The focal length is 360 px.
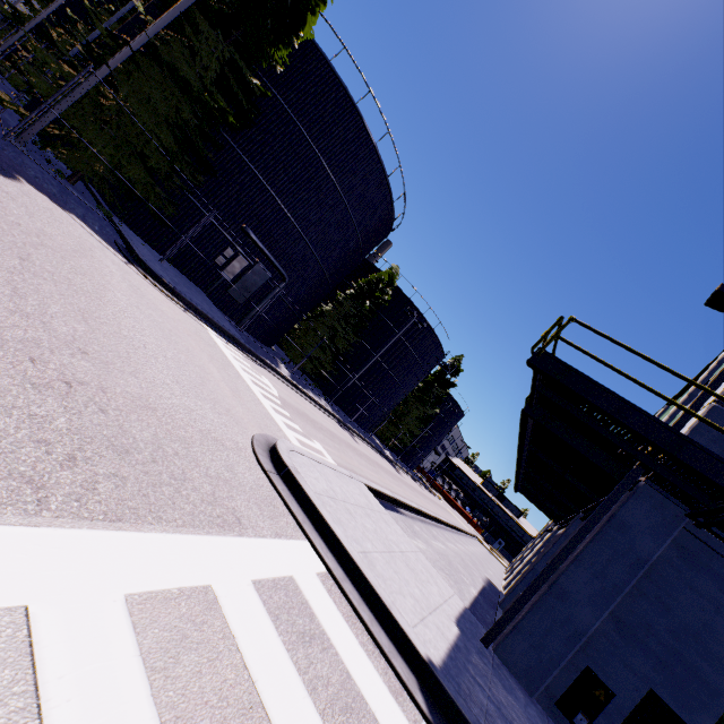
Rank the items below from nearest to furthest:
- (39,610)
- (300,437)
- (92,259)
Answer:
1. (39,610)
2. (92,259)
3. (300,437)

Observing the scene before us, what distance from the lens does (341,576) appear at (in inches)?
200

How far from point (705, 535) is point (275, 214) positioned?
19454 mm

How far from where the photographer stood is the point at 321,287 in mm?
24188

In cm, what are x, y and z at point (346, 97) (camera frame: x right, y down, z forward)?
(-76, -1313, 1800)

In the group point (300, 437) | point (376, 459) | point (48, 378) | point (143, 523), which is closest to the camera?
point (143, 523)

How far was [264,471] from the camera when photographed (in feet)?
19.9

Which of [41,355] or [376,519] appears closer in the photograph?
[41,355]

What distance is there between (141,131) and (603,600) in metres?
19.0

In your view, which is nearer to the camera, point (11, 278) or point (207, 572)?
point (207, 572)

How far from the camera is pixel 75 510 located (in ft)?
8.47

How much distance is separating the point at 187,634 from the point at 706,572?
9640 mm

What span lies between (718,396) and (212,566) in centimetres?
766

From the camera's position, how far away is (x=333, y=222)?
20625mm

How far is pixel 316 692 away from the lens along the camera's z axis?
305 centimetres

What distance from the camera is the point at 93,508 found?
2723 millimetres

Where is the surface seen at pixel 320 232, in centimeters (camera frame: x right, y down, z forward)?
(-234, -733, 2048)

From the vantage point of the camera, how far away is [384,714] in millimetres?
3543

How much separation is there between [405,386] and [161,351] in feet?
109

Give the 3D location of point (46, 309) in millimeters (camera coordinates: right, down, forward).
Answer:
(-3988, -666, 4582)

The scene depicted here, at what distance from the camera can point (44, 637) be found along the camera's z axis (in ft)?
6.06

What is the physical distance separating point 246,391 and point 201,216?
1148 cm

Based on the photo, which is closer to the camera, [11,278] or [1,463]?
[1,463]
